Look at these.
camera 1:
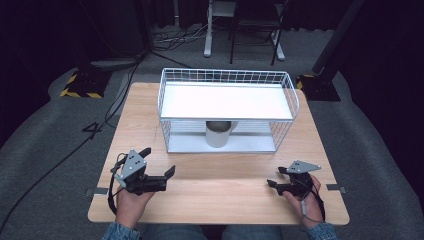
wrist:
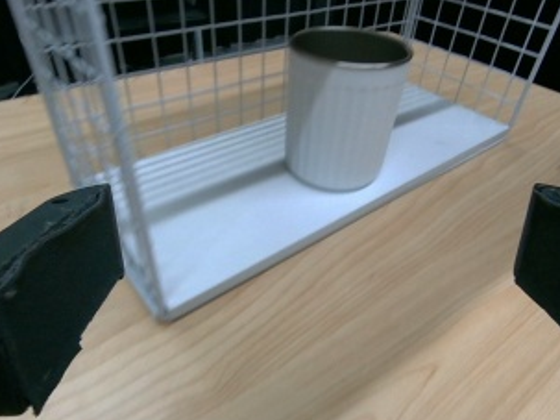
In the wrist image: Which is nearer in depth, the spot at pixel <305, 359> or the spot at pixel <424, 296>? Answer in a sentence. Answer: In the depth comparison of the spot at pixel <305, 359> and the spot at pixel <424, 296>, the closer one is the spot at pixel <305, 359>.
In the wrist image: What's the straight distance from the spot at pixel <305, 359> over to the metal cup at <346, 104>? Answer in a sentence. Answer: As the crow flies, the spot at pixel <305, 359> to the metal cup at <346, 104> is 0.157 metres.
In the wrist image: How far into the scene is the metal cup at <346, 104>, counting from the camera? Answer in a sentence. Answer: The metal cup at <346, 104> is at a depth of 0.257 metres.
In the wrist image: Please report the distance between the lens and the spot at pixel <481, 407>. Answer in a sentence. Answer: Seen from the camera, the spot at pixel <481, 407> lies at a depth of 0.203 metres.
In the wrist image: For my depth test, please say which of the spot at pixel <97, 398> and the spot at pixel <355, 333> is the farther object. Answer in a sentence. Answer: Looking at the spot at pixel <97, 398> and the spot at pixel <355, 333>, the one further back is the spot at pixel <355, 333>.
